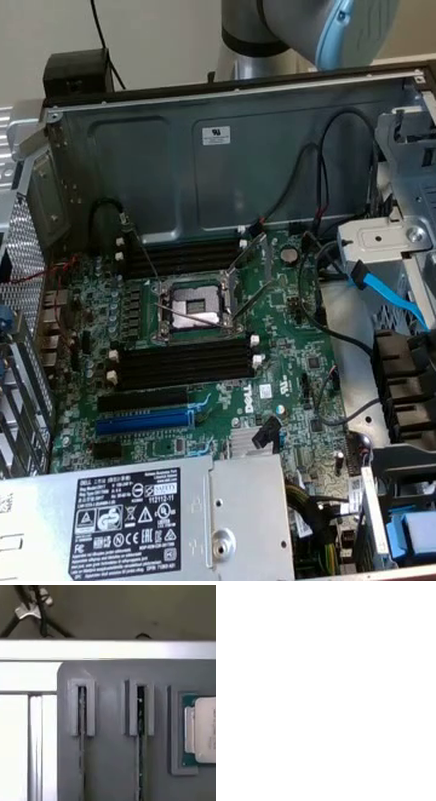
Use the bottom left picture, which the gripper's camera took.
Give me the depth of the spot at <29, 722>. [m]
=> Estimated at 0.269 meters.
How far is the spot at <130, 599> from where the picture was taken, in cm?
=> About 116.3 centimeters.
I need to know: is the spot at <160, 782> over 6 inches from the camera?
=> Yes.
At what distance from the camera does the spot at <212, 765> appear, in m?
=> Approximately 0.263 meters.
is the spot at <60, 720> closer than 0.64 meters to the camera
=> Yes.
